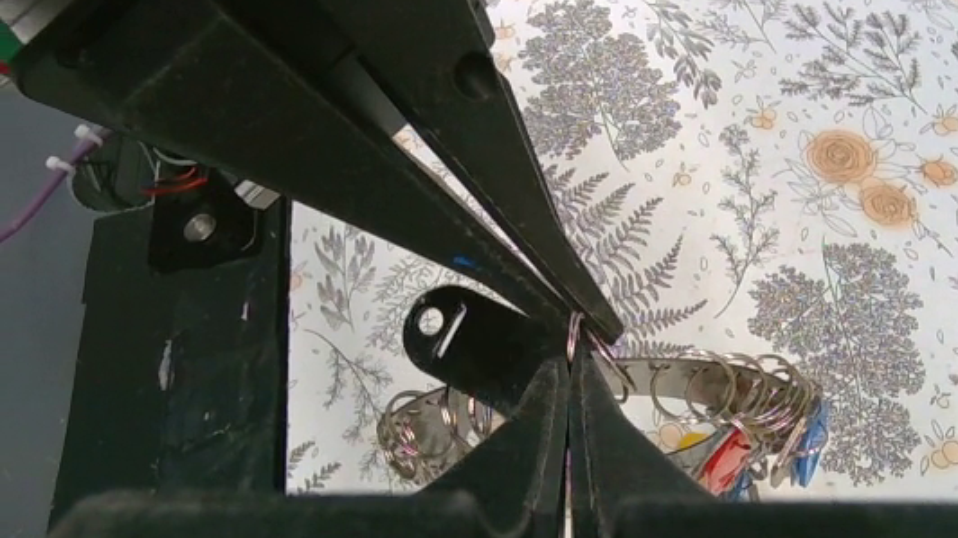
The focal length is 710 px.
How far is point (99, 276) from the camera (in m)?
0.436
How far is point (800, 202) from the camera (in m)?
0.406
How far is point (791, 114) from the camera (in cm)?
43.7
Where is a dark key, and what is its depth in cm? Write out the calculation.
Location: (460, 339)
Edge pixels: (454, 388), (497, 303)
Size in the image = sqrt((497 - 454)^2 + (388 - 303)^2) = 95 px
True size: about 2.2 cm
Depth = focal length * true size / size in the image = 710 * 2.2 / 95 = 16.4 cm
